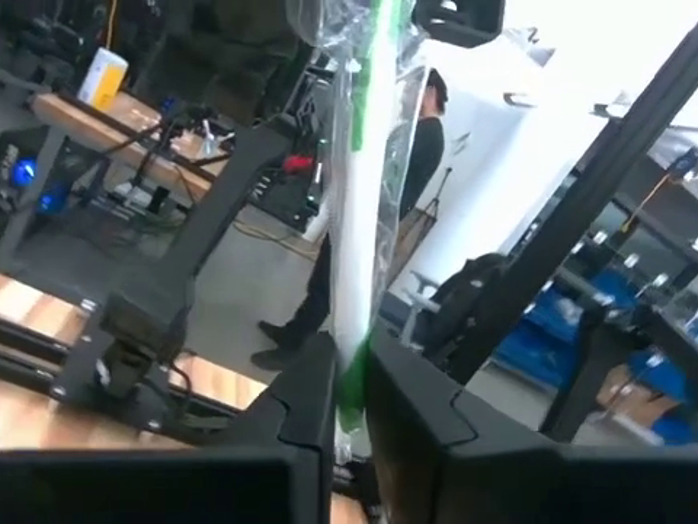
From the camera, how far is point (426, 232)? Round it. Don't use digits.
Five hundred thirty centimetres.
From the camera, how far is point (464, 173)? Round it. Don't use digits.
Four hundred ninety-two centimetres.
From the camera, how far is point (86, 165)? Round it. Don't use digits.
Two hundred forty-five centimetres.
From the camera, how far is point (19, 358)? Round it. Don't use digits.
Forty-eight centimetres.
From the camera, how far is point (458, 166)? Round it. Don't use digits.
Four hundred ninety-three centimetres.
